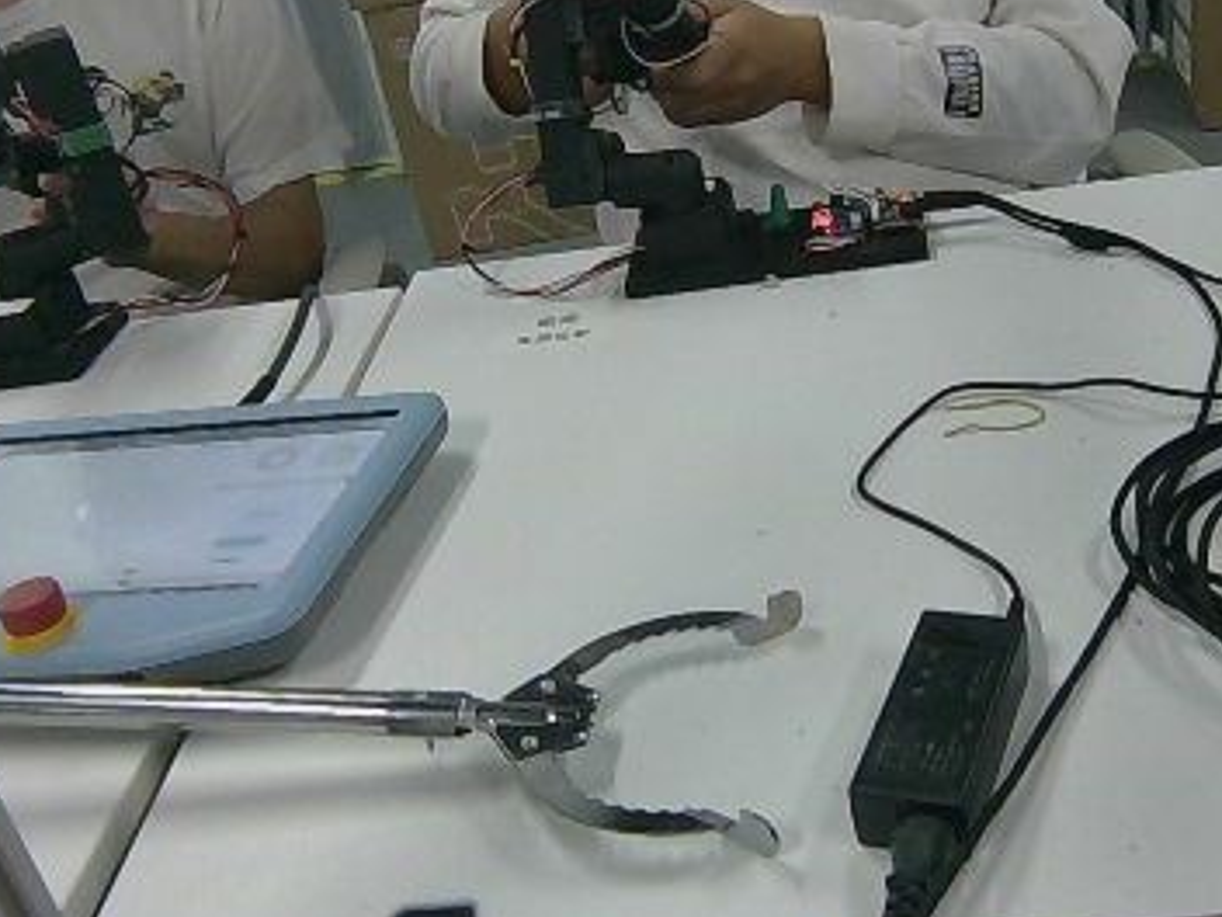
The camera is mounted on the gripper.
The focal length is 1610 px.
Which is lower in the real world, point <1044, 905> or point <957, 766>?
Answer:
point <1044, 905>
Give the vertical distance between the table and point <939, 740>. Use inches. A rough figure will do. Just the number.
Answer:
1
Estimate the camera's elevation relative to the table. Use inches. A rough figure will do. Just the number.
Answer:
18
